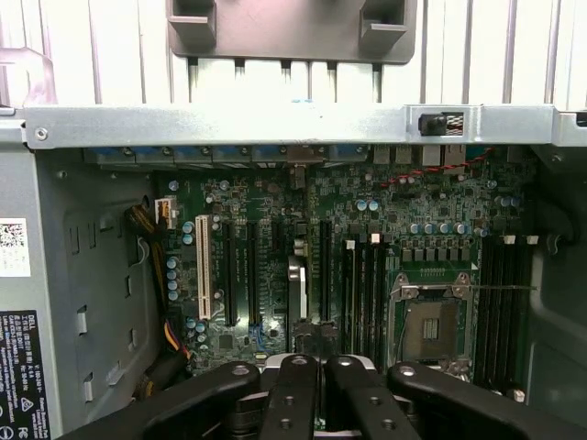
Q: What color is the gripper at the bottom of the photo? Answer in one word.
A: Black
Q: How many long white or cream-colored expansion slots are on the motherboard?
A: One
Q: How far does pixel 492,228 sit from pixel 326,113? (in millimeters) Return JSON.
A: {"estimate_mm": 234}
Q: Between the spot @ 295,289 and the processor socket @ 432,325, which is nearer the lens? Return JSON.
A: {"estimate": "spot @ 295,289"}
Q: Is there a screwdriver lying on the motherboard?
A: No, there is no screwdriver in view.
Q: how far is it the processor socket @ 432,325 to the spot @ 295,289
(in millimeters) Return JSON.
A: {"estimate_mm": 151}
